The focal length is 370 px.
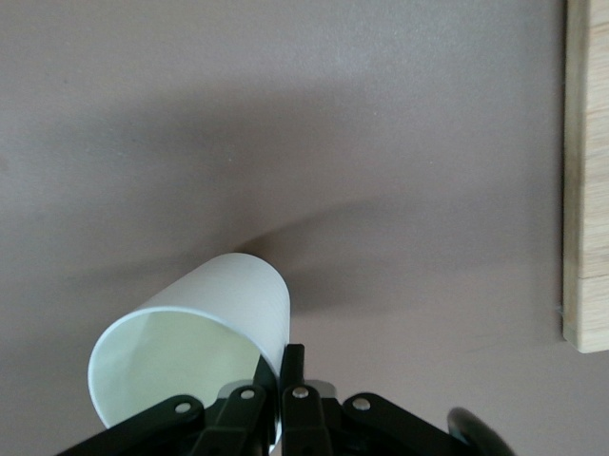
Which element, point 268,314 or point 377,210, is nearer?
point 268,314

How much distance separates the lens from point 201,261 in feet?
0.72

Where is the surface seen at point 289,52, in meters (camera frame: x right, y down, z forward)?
(-0.008, -0.087, 0.181)

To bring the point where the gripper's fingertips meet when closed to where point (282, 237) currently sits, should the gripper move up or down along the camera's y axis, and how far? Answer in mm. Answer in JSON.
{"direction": "up", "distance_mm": 55}

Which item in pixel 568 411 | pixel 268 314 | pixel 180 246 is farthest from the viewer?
pixel 568 411

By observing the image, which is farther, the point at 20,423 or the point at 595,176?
the point at 20,423

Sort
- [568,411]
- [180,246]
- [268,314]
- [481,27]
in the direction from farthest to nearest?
[568,411]
[180,246]
[481,27]
[268,314]

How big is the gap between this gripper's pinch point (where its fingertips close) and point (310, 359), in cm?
8.5

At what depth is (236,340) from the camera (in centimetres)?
20.4

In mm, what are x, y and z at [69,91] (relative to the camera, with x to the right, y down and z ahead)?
(-121, -71, 187)

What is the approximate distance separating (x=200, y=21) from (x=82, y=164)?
9.9 centimetres

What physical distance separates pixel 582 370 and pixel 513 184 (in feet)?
0.48

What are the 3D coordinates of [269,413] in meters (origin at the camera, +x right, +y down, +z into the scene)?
(-0.012, 0.062, 0.124)

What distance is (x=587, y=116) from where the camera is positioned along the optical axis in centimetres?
18.0

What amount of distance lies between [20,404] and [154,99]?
23.5 centimetres

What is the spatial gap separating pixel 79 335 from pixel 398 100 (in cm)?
24.2

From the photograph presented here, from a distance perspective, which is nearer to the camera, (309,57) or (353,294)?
(309,57)

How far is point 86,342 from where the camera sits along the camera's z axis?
0.24 m

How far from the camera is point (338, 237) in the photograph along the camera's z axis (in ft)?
0.70

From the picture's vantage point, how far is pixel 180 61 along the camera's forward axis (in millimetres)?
182

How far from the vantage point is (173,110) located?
7.48 inches

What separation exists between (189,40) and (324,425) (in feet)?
0.58

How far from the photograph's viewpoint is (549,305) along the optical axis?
0.751 feet

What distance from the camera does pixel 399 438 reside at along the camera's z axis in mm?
93

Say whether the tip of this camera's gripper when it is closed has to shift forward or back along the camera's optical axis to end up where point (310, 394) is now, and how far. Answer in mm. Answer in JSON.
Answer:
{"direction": "back", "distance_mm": 48}

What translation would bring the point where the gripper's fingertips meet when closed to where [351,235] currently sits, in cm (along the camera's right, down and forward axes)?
(3.7, -5.6, 4.9)

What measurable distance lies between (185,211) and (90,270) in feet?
0.24
